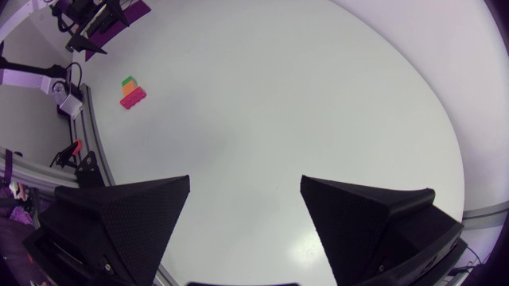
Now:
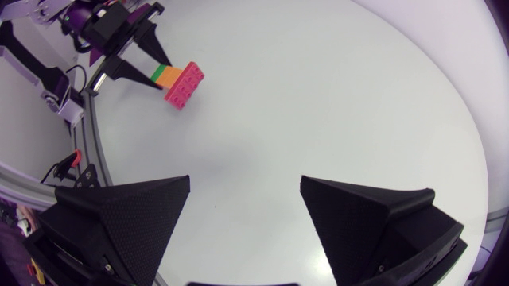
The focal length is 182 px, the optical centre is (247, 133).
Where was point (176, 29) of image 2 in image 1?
[166, 29]
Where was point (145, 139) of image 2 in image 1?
[138, 129]
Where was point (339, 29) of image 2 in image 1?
[314, 31]
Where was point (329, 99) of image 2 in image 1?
[293, 97]
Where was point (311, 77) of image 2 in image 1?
[279, 77]
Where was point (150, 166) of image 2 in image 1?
[142, 151]
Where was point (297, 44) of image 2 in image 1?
[271, 46]
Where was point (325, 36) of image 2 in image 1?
[299, 38]
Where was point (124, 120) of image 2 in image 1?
[120, 112]
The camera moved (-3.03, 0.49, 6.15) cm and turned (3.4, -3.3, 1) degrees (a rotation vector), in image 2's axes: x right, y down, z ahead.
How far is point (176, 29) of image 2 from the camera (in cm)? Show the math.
In image 1: (166, 29)
Lens distortion: too large to triangulate
Depth by eye ~ 43.1 cm
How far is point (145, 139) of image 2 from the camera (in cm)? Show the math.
In image 1: (138, 129)
Lens distortion: too large to triangulate
Depth by eye ~ 29.6 cm
